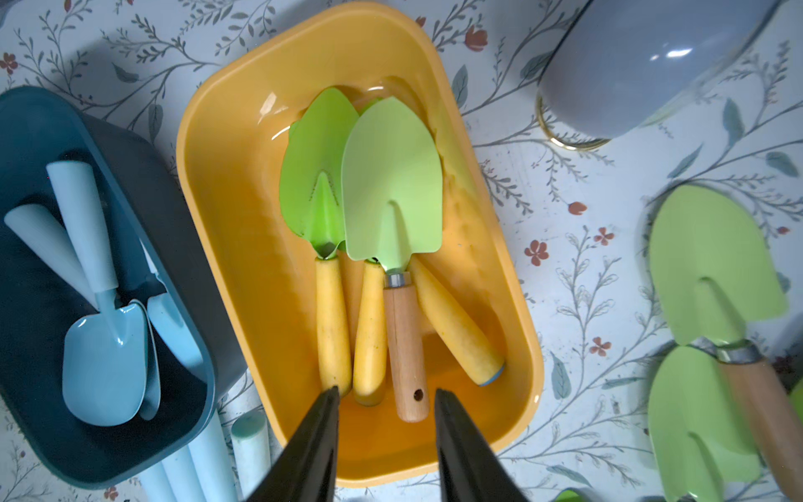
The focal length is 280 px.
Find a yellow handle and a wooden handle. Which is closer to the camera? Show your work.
Yellow handle: at (333, 326), depth ≈ 19.9 cm
Wooden handle: at (405, 346), depth ≈ 17.8 cm
Compare the depths: 17.8 < 19.9
Answer: wooden handle
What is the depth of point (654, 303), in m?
0.201
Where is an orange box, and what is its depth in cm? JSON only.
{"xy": [361, 49], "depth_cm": 17.3}
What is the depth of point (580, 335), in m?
0.209
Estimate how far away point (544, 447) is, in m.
0.218
